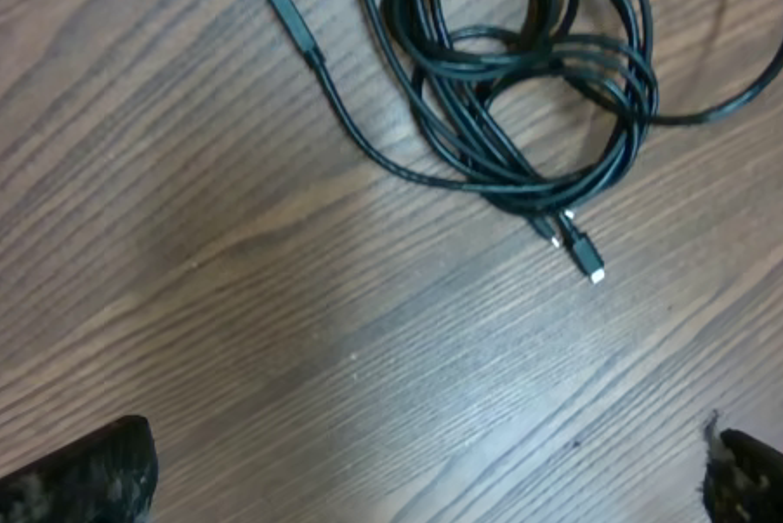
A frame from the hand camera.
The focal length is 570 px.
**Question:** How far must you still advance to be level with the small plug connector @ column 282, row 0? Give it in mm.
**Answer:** 184 millimeters.

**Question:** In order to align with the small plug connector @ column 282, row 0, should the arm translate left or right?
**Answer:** Left.

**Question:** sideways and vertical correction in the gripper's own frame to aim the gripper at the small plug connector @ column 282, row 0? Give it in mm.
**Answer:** 65 millimeters left, 63 millimeters up.

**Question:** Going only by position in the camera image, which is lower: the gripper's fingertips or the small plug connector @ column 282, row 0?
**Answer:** The gripper's fingertips.

